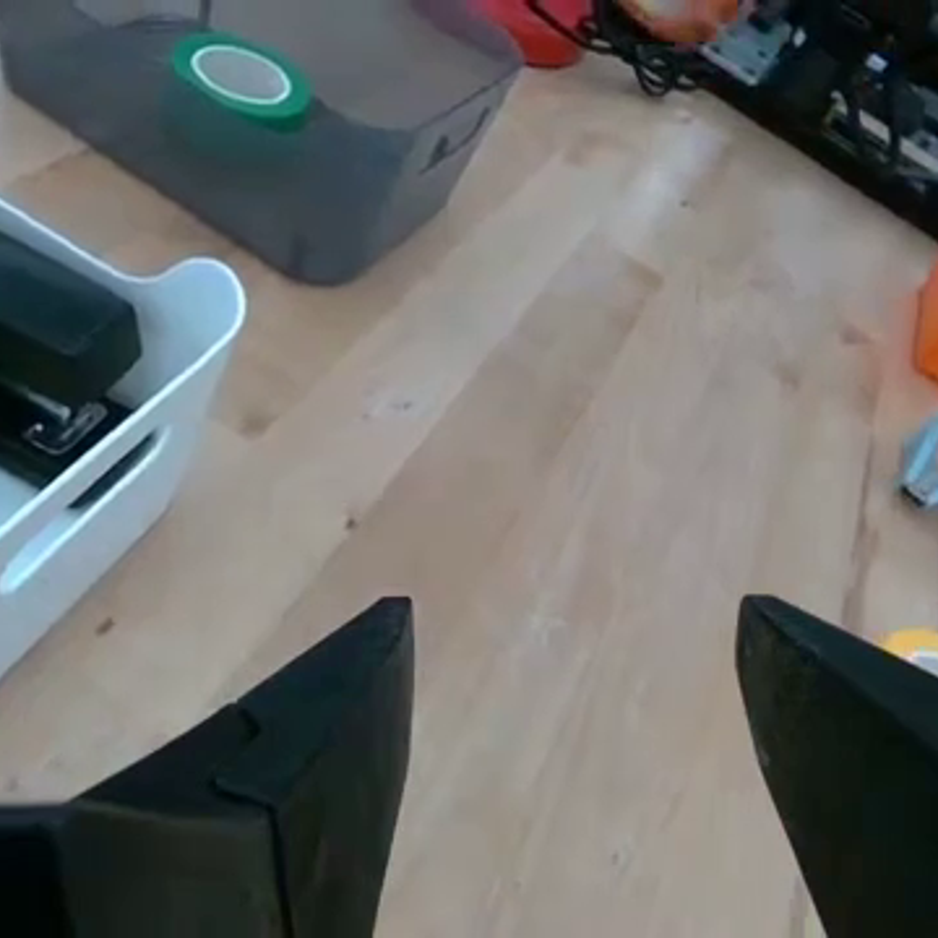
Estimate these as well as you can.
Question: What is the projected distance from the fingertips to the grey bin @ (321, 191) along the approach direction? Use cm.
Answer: About 23.7 cm along the axis.

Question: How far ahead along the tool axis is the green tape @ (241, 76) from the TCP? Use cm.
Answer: I'd say 31.7 cm.

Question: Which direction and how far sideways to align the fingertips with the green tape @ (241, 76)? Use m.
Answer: I'd say 0.124 m left.

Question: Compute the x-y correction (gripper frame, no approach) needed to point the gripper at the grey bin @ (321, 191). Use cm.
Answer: The gripper should go 7.6 cm left and 4.8 cm up.

